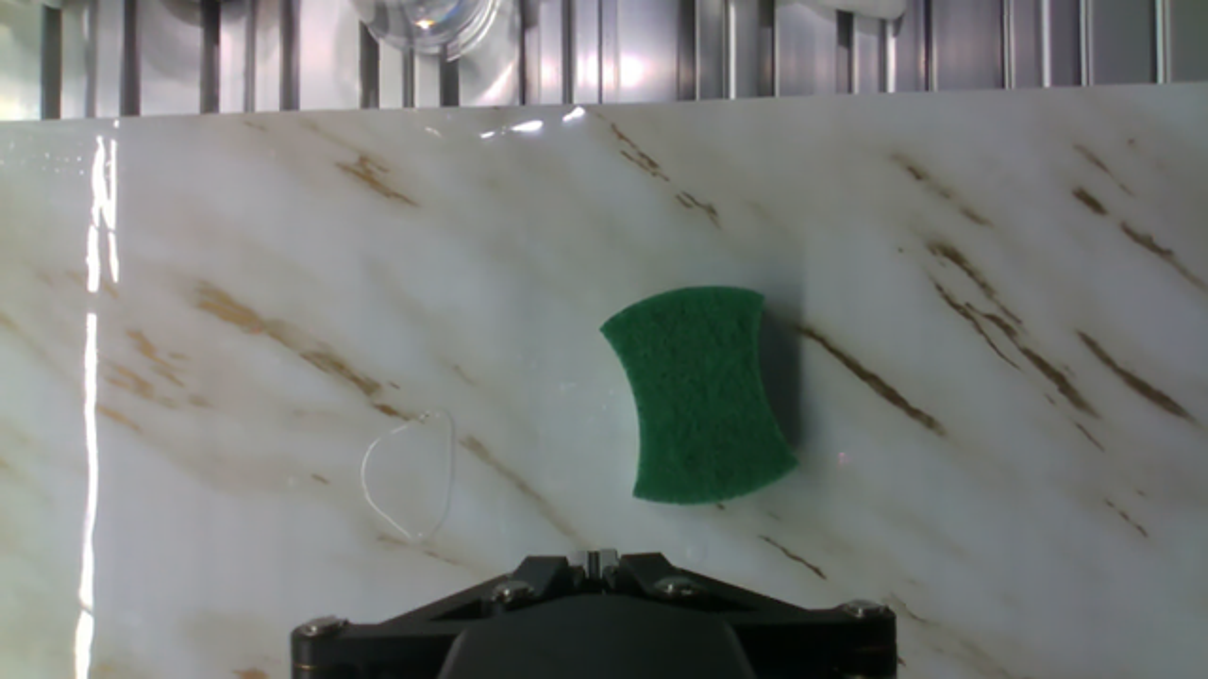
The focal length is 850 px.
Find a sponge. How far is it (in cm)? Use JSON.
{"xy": [682, 336], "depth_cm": 39.6}
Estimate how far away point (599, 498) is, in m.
0.423
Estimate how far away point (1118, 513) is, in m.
0.424
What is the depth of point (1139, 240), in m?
0.428
